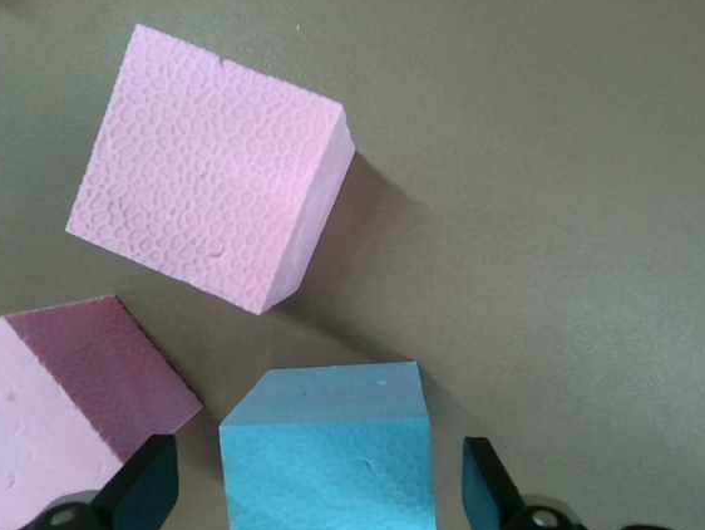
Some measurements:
Laterally, the blue block seen at [325, 445] lies away from the gripper tips by 0.004 metres right.
On the wrist cam picture, the pink block seen at [218, 161] is away from where the fingers aim, vertically, by 0.097 metres up.
The camera sees the blue block seen at [325, 445] at a depth of 0.131 metres.
Relative to the camera, the pink block seen at [218, 161] sits at a depth of 0.130 metres.
The sideways correction needed to align the end effector with the pink block seen at [218, 161] is 0.025 metres left.
